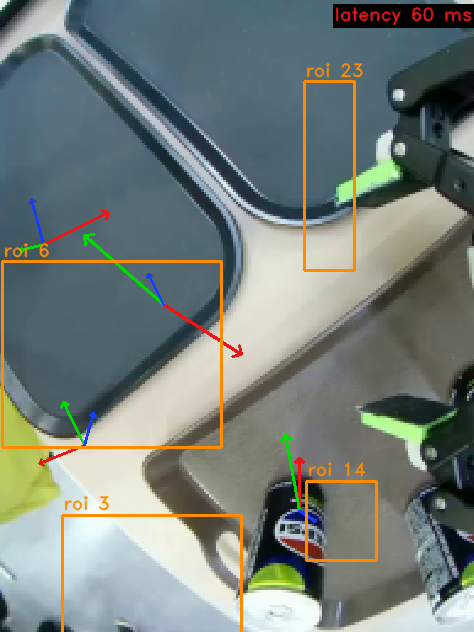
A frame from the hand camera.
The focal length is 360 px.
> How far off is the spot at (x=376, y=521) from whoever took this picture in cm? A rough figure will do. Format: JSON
{"value_cm": 26}
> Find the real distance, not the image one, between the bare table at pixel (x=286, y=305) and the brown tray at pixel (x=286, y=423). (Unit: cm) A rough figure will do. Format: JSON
{"value_cm": 9}
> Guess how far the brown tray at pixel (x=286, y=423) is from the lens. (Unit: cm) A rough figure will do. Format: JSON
{"value_cm": 26}
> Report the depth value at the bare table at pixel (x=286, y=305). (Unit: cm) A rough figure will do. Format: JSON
{"value_cm": 25}
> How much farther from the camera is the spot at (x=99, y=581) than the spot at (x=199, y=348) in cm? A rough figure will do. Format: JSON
{"value_cm": 93}
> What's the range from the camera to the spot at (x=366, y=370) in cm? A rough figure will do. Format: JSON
{"value_cm": 24}
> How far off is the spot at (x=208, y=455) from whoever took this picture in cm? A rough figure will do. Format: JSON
{"value_cm": 27}
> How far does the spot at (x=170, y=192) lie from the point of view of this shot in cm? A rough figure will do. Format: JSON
{"value_cm": 24}
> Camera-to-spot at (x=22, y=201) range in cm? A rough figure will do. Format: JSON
{"value_cm": 26}
